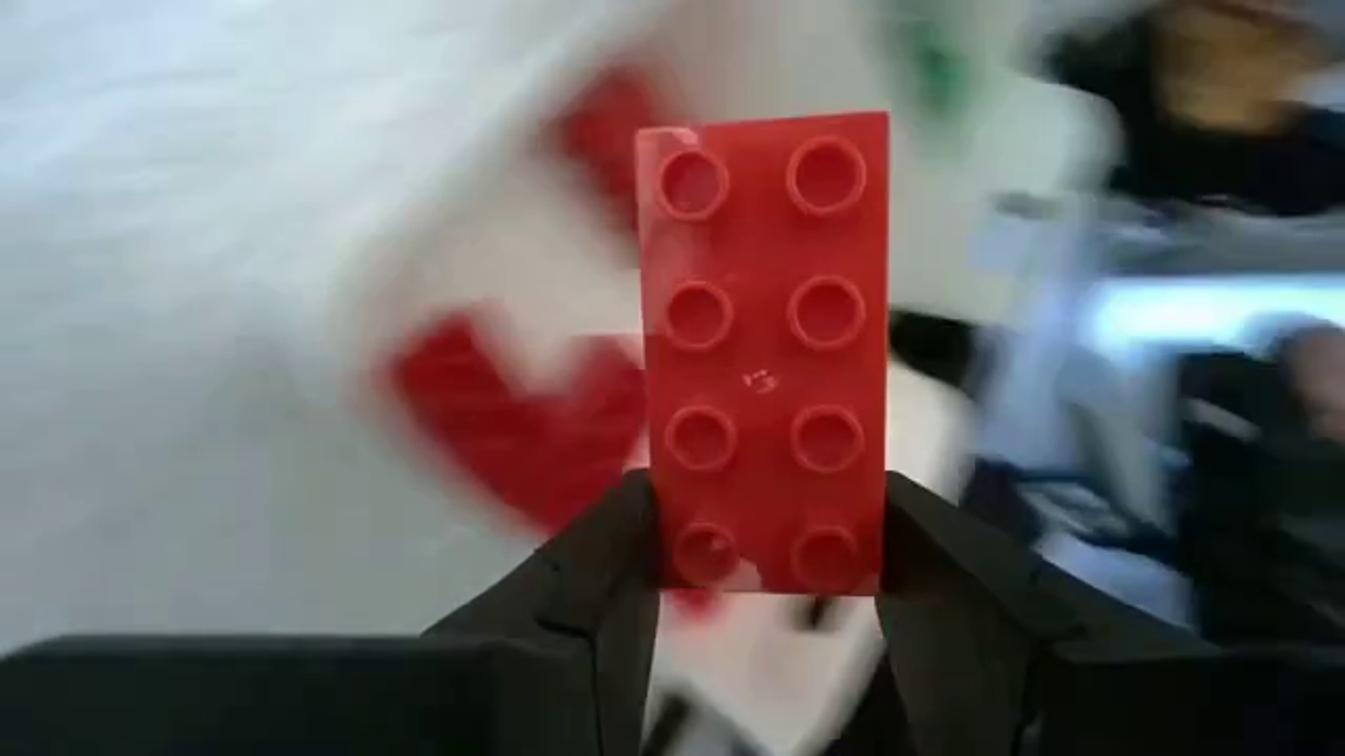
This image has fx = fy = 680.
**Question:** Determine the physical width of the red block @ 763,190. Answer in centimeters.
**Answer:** Around 3.1 centimeters.

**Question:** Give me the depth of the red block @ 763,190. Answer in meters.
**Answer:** Around 0.085 meters.

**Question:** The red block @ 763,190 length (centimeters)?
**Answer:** Around 6.1 centimeters.

